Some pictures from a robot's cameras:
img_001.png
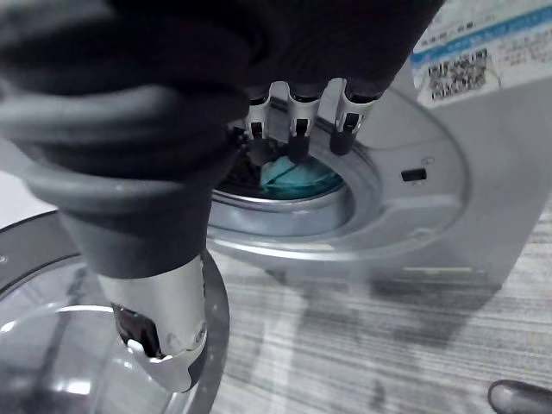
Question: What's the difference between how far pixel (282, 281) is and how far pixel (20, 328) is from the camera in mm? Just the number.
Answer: 471

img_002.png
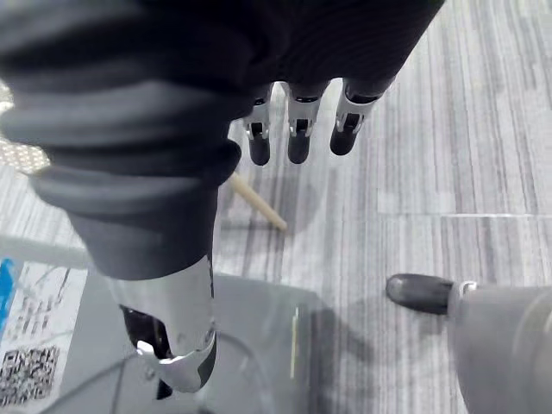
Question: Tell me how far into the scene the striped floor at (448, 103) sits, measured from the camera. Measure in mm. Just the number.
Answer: 582

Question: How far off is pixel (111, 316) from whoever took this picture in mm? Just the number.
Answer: 146

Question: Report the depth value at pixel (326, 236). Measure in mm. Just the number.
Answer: 591

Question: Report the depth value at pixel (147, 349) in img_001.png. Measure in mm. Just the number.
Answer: 71

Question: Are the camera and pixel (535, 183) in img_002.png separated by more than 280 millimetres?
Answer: Yes.

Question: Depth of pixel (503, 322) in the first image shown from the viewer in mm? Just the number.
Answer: 443

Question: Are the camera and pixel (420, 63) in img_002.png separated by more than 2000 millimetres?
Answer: No.

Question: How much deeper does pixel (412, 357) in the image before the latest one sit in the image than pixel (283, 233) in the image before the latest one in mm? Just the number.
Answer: 68

